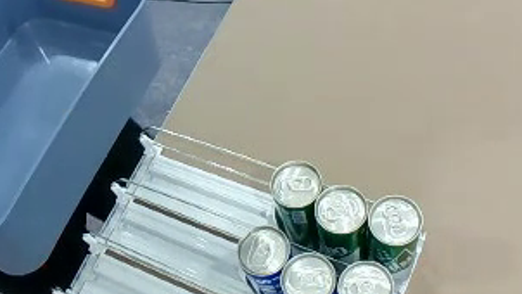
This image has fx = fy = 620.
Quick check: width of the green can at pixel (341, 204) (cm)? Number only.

4.6

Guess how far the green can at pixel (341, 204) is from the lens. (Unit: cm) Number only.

59.2

